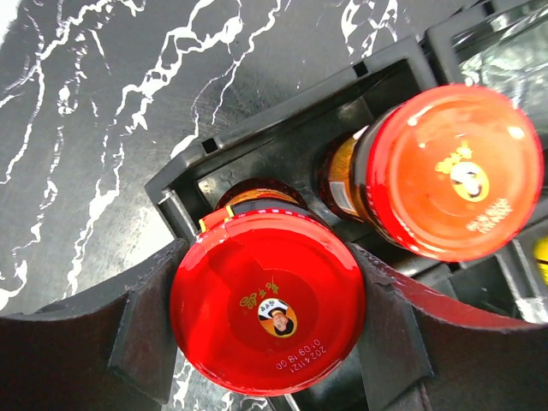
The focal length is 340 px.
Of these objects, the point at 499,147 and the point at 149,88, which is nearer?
the point at 499,147

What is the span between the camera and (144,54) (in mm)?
243

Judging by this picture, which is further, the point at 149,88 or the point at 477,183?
the point at 149,88

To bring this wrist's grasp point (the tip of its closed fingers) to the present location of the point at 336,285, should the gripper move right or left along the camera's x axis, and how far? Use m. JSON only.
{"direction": "right", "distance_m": 0.022}

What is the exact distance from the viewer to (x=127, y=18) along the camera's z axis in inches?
9.46

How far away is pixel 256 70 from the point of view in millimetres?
248

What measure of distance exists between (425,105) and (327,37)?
166 mm

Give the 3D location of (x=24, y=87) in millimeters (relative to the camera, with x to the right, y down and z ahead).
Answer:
(-183, -88, 241)

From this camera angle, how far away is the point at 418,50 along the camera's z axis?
0.572 feet

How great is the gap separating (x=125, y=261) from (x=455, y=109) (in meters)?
0.240

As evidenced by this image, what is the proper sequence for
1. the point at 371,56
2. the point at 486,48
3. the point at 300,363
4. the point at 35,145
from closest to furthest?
the point at 300,363, the point at 371,56, the point at 486,48, the point at 35,145

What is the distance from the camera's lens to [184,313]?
4.12 inches

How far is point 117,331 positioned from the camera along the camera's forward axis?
0.250ft

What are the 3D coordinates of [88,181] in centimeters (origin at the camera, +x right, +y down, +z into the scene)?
(-14.0, -2.1, 24.9)

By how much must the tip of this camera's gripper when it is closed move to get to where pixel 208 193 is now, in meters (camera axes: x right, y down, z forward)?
(-0.048, -0.031, 0.103)

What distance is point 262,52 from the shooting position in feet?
0.811

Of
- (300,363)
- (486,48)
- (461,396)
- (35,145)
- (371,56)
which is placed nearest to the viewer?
(461,396)

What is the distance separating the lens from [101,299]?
0.081 m

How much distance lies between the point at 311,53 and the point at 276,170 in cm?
9.2

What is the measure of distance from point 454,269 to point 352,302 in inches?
4.27

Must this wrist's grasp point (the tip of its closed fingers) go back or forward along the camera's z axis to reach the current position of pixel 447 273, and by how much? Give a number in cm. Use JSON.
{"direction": "forward", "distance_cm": 3.6}

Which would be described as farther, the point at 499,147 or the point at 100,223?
the point at 100,223

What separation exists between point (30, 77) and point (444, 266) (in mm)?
307

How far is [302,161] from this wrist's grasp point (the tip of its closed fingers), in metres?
0.120

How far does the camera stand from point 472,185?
116 mm

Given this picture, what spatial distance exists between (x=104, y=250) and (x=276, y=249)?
201 mm

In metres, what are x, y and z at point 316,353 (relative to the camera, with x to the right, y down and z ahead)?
(0.014, 0.048, 0.110)
